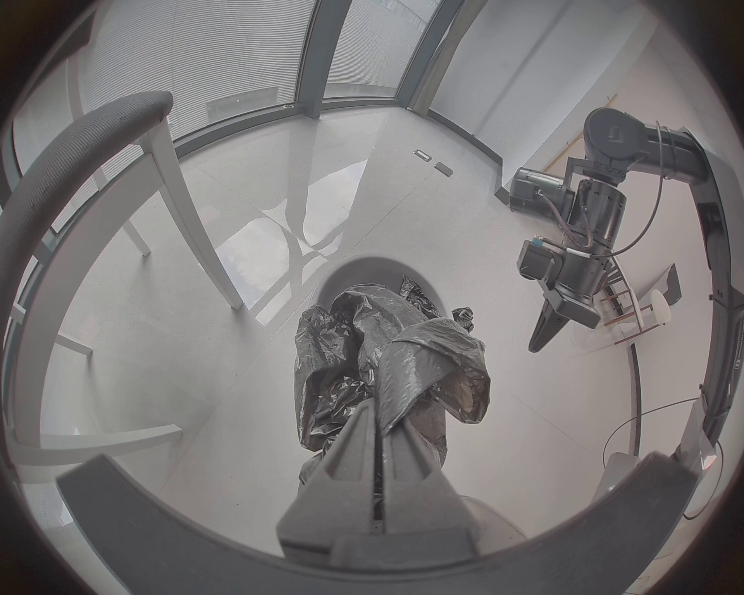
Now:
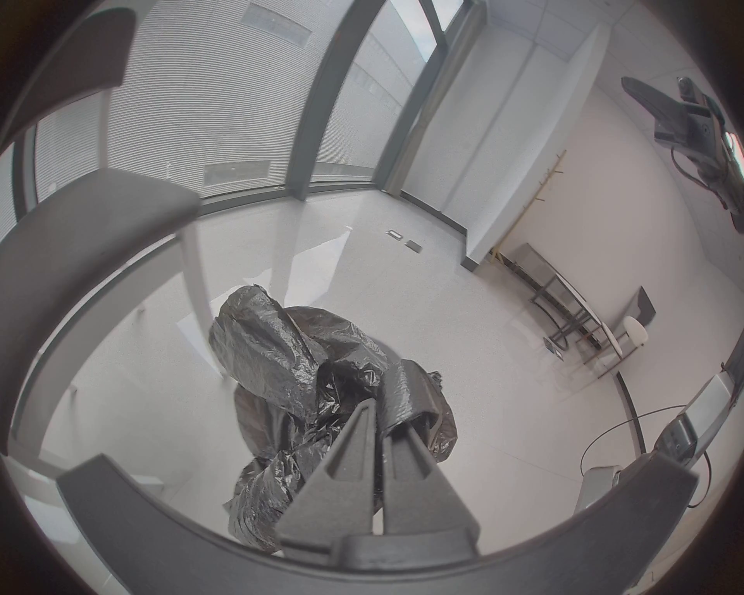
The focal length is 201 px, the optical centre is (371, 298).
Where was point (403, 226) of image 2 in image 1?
[431, 147]
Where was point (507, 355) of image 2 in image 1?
[534, 298]
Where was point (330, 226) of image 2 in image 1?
[349, 145]
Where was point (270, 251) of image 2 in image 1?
[282, 173]
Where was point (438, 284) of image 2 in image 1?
[469, 213]
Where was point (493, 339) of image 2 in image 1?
[523, 280]
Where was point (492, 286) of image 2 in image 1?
[525, 223]
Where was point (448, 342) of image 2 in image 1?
[477, 276]
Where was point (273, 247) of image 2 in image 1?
[285, 170]
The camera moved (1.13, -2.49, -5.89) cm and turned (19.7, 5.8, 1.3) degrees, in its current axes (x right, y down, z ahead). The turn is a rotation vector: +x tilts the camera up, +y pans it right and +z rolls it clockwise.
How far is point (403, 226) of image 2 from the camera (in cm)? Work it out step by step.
In image 1: (431, 147)
Lens distortion: too large to triangulate
Depth ≈ 172.9 cm
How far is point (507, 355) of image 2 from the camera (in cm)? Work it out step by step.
In image 1: (534, 298)
Lens distortion: too large to triangulate
Depth ≈ 98.0 cm
